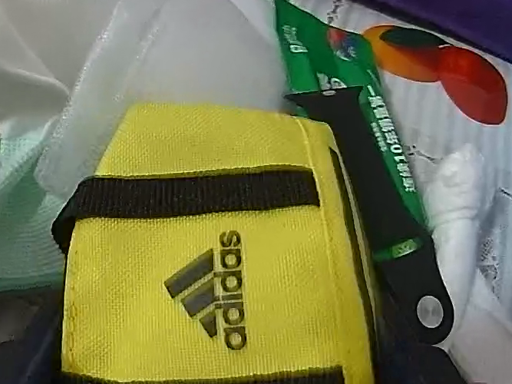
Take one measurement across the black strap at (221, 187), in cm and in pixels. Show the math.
Physical size ≈ 6.2 cm
Edge pixels: (57, 218), (311, 171)
Apparent size = √((311 - 57)² + (218 - 171)²) = 258 px
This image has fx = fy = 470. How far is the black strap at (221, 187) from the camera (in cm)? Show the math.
Depth = focal length · physical size / apparent size = 470 · 6.2 / 258 = 11.3 cm
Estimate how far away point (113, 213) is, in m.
0.109
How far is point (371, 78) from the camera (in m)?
0.179
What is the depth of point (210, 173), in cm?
11.2
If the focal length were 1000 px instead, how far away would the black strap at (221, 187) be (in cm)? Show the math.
Depth = focal length · physical size / apparent size = 1000 · 6.2 / 258 = 24.0 cm
